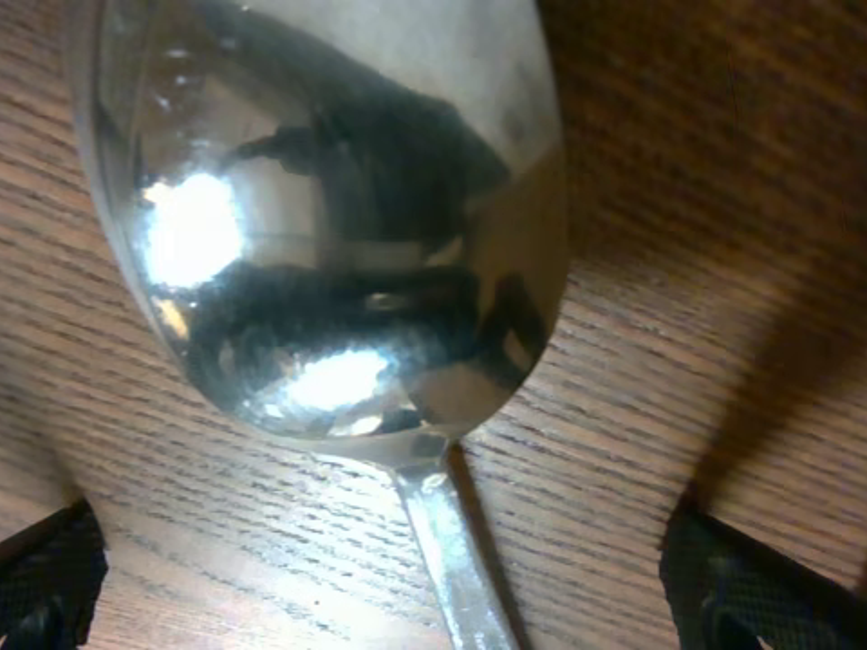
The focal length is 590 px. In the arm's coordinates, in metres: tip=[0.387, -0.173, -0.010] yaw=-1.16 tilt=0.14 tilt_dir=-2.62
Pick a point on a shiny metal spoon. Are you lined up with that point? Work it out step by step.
Shiny metal spoon: pixel (320, 134)
Going straight down, the gripper lands at: (372, 529)
Gap right in the picture: about -0.004 m
Gap up in the picture: about 0.067 m
Picture right, in the arm's axes = (cos(yaw), sin(yaw)) = (cos(-1.16), sin(-1.16)) = (0.399, -0.917)
Picture up, in the arm's axes = (-sin(yaw), cos(yaw)) = (0.917, 0.399)
Move = gap right * picture right + gap up * picture up = -0.004 * (0.399, -0.917) + 0.067 * (0.917, 0.399) = (0.060, 0.030) m
New position = tip + move = (0.387, -0.173) + (0.060, 0.030) = (0.447, -0.143) m
Length of the move = sqrt(0.060^2 + 0.030^2) = 0.067 m
Lined up (within 0.02 m)? 0.067 >= 0.02, so no
